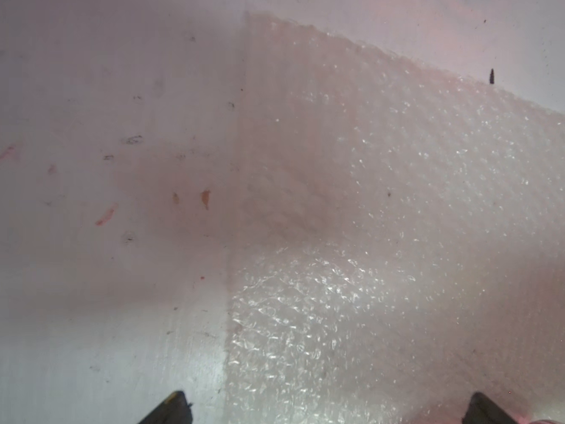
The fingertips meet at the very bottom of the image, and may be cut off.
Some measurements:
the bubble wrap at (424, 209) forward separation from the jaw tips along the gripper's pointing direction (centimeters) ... 10.0
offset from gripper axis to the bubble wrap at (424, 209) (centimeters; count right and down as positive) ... [6.2, -2.9]
